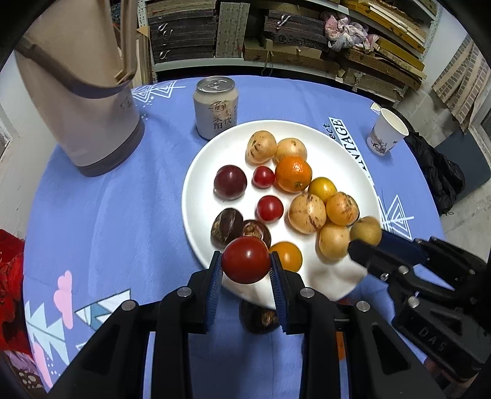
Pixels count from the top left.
**how wide the round red cherry tomato is?**
2.9 cm

**Estimate the camera's range to the blue patterned tablecloth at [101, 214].**
21.6 cm

**which one is more distant the wide white ceramic plate or the round red cherry tomato**
the wide white ceramic plate

**How far is the wide white ceramic plate at [337, 147] away from the silver drink can at [215, 107]?**
19.3 cm

**Estimate the true distance between the blue patterned tablecloth and the round red cherry tomato at [246, 259].**
23.9 cm

